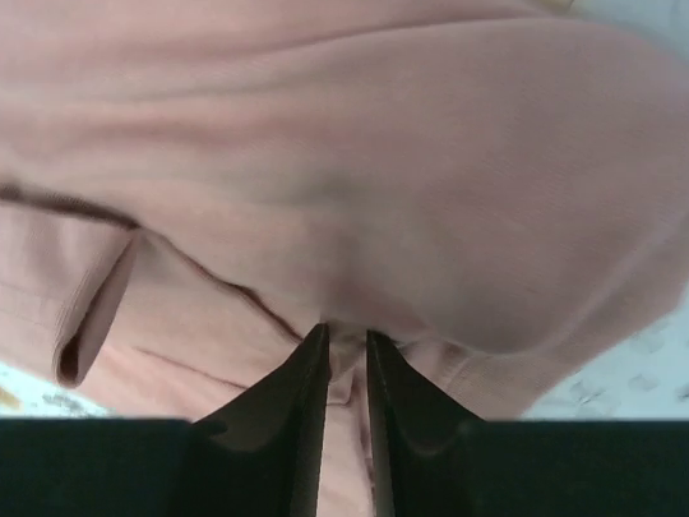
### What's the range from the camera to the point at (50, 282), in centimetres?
Estimated at 14.6 centimetres.

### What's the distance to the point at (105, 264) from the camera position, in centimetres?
That's 14.2 centimetres.

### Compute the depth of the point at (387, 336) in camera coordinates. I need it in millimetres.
That's 137 millimetres.

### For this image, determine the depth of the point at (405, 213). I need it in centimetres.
Close to 11.2 centimetres.

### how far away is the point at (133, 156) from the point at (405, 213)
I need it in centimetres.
~7.0 centimetres

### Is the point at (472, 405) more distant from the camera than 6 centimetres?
Yes.

